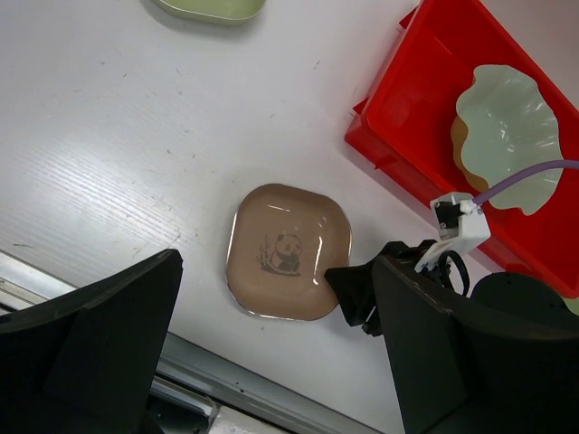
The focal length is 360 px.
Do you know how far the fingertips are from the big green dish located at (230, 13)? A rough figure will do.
approximately 375 millimeters
